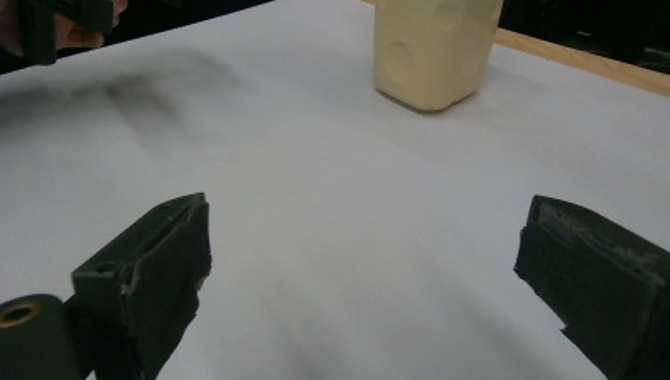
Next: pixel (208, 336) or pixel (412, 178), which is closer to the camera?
pixel (208, 336)
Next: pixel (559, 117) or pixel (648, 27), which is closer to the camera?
pixel (559, 117)
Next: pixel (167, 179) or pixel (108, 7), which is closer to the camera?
pixel (108, 7)
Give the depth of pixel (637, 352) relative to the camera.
about 6.3 cm
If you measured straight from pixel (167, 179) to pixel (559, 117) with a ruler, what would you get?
about 32.2 cm
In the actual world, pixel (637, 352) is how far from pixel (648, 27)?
about 175.6 cm
